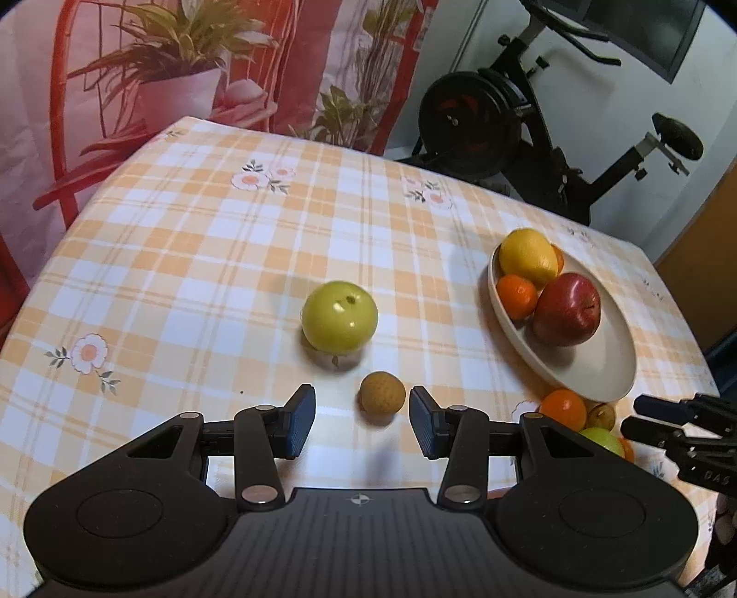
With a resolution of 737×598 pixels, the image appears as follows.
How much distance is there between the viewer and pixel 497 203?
0.433m

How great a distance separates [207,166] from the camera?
32.4cm

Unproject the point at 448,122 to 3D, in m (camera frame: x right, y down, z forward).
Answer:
(0.364, -0.790, 1.241)

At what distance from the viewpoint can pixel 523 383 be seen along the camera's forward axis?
25.1cm

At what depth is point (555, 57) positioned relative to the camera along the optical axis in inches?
38.85

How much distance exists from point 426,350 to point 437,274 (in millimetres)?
84

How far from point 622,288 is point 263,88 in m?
0.680

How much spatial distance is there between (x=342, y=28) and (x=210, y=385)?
0.703m

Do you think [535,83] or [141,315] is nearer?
[141,315]

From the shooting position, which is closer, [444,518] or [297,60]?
[444,518]

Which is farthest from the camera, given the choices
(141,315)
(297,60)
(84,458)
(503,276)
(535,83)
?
(535,83)

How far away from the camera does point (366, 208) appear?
0.338 meters

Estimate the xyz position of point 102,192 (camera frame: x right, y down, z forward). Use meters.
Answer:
(-0.265, -0.123, 0.264)

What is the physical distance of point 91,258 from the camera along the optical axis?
8.51 inches

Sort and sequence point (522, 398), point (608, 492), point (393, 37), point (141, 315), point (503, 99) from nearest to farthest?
1. point (608, 492)
2. point (141, 315)
3. point (522, 398)
4. point (393, 37)
5. point (503, 99)

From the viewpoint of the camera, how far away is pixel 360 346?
0.697 feet

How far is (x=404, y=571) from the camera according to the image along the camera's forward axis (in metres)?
0.041

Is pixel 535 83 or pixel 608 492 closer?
pixel 608 492

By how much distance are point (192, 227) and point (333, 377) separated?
0.177 m

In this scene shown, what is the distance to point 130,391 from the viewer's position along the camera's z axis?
171mm

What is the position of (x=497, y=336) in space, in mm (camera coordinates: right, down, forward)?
(115, 20, 275)

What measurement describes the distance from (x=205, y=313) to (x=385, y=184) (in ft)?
0.839

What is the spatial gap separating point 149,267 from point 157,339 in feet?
0.222
